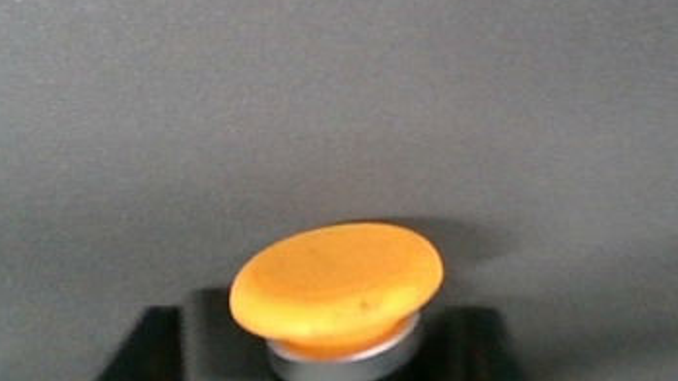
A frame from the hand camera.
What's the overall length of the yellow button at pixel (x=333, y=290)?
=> 3.7 centimeters
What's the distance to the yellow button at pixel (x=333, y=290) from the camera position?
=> 13.0 centimeters
